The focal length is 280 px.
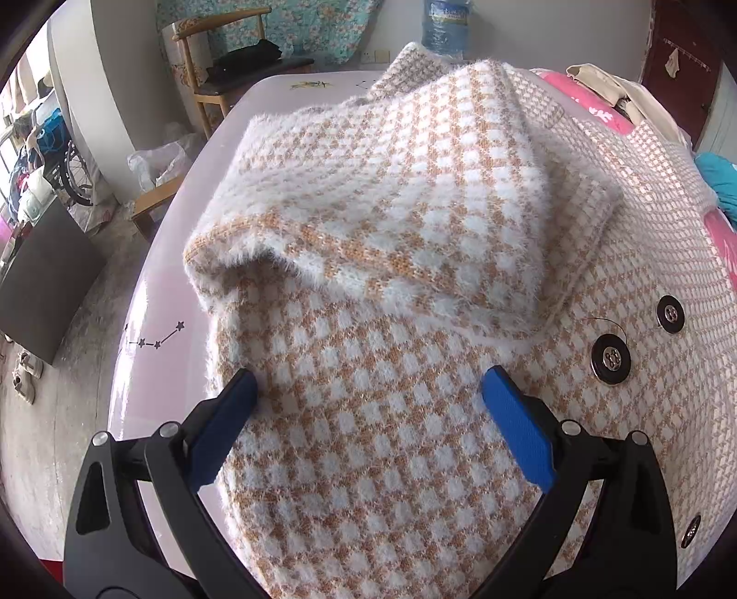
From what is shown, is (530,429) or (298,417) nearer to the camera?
(530,429)

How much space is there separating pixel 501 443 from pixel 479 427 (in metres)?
0.012

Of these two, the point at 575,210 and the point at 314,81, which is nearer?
the point at 575,210

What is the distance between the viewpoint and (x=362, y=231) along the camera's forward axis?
86mm

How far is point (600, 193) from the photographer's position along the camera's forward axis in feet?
0.444

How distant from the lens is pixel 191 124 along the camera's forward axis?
3.583ft

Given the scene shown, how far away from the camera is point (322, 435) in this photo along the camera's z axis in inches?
3.83

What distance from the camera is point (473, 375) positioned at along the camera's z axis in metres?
0.110

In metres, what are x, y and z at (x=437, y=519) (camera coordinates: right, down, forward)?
(0.025, 0.085, 0.080)

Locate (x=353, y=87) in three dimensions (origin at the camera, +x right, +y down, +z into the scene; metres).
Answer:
(-0.024, -0.296, 0.328)

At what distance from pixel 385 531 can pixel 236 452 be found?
6.3 cm

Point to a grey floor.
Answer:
(86,347)

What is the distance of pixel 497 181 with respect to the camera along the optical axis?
0.344ft

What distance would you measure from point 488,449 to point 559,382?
46 mm

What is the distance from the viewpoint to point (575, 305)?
122 millimetres

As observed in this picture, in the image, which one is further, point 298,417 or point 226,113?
point 226,113

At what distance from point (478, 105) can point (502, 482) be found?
175 mm

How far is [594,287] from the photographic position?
0.125 metres
